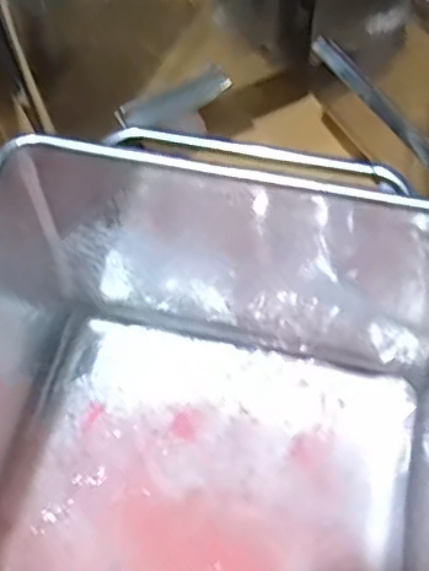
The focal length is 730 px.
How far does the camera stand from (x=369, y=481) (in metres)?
1.224

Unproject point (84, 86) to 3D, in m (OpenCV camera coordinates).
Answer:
(-0.377, -0.576, 2.072)

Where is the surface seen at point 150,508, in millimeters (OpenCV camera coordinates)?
(-103, 354, 1193)

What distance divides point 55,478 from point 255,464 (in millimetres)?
327

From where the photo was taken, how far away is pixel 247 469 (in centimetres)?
123.4

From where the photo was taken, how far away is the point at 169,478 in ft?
3.962

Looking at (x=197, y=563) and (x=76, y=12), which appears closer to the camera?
(x=197, y=563)

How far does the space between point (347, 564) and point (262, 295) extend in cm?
45.4

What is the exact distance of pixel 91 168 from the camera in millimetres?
1000

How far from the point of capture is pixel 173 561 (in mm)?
1149

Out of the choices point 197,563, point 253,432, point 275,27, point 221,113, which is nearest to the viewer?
point 197,563

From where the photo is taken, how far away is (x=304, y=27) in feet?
5.516

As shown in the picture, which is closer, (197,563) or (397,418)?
(197,563)

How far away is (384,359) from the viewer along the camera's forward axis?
1.250 metres

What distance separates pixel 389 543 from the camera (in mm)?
1188

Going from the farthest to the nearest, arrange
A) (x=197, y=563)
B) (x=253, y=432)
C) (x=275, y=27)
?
1. (x=275, y=27)
2. (x=253, y=432)
3. (x=197, y=563)

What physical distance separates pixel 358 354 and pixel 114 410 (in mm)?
426

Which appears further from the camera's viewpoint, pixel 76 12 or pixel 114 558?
pixel 76 12

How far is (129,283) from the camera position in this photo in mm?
1374

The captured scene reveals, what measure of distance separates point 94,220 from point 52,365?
347mm

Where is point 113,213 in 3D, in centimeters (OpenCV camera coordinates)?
(-14.9, -10.7, 107.3)

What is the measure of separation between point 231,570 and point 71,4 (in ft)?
4.957

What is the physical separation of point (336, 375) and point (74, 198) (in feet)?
1.834
